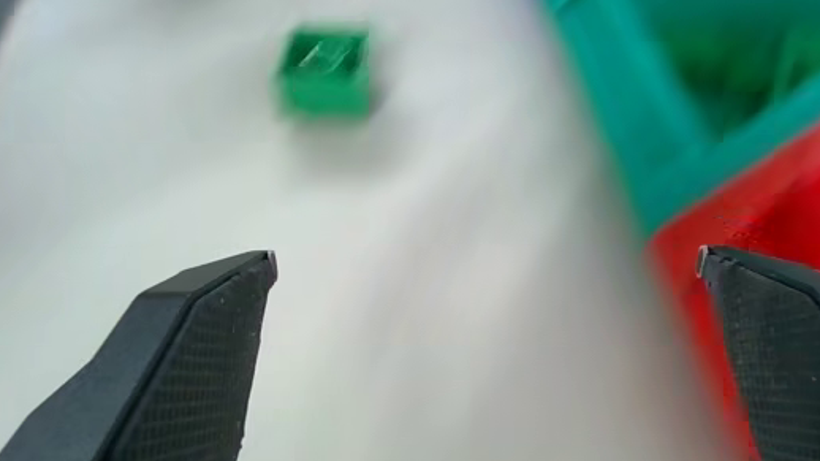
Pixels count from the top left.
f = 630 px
1. Not the length, the width: how wide is the green block at (323, 67)? In mm, please. A rough figure will do.
33mm.
